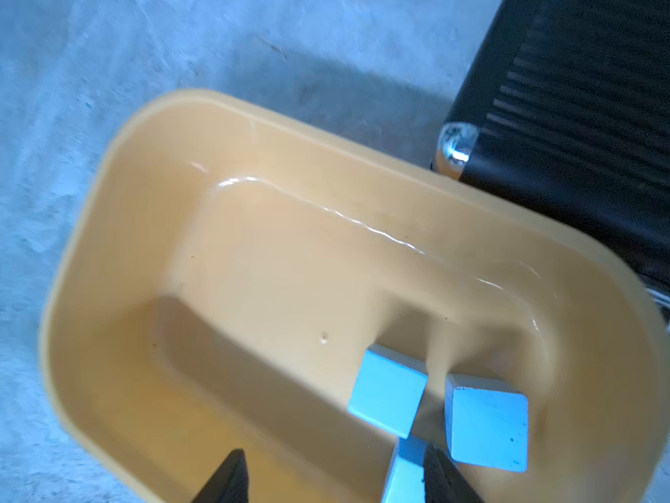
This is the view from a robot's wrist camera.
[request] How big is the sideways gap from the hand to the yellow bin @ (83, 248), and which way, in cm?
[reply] left 12.5 cm
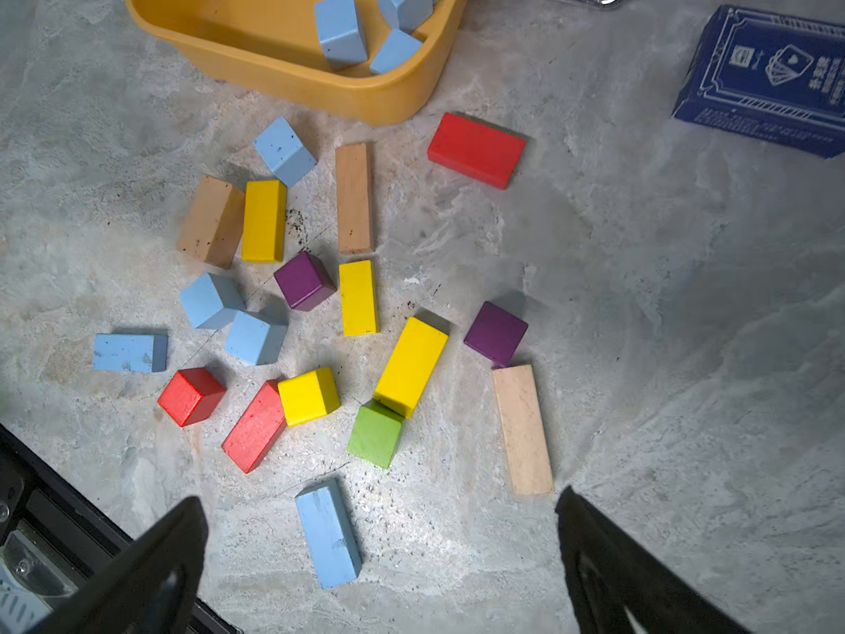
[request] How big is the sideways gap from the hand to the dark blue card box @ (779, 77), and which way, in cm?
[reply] right 23.4 cm
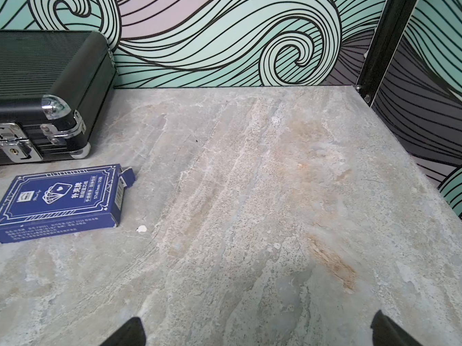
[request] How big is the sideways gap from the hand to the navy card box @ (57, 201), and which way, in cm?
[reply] left 17.1 cm
